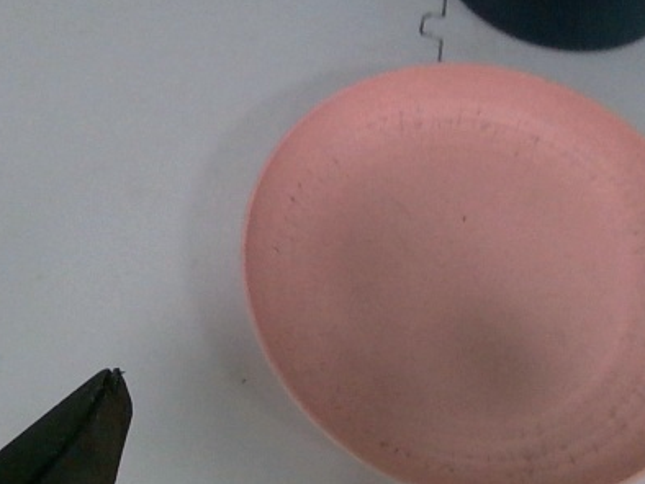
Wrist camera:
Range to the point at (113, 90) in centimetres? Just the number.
37.7

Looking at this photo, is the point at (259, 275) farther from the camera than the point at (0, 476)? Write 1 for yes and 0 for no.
1

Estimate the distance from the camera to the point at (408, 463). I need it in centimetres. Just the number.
27.0

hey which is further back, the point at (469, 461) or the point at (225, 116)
point at (225, 116)

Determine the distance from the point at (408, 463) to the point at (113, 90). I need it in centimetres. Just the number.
26.1

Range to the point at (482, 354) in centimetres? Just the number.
30.9

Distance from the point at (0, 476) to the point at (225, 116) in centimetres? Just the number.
31.5

